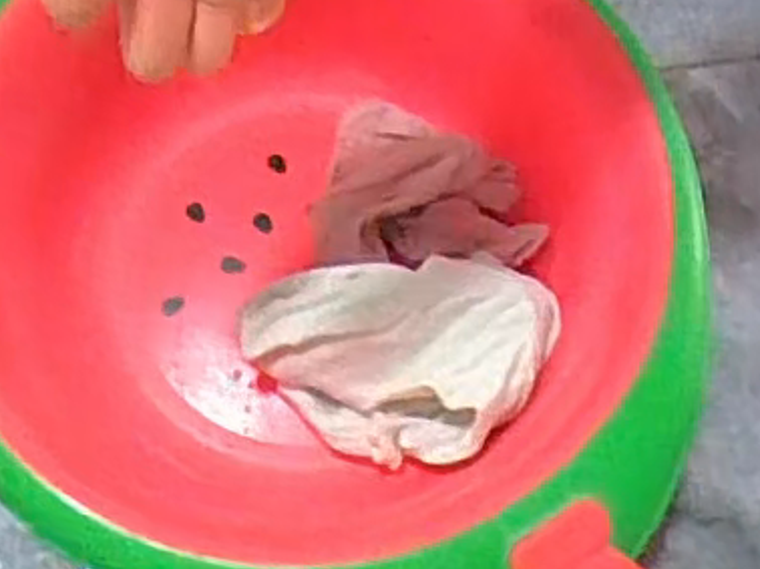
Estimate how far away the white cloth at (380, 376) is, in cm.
45.2
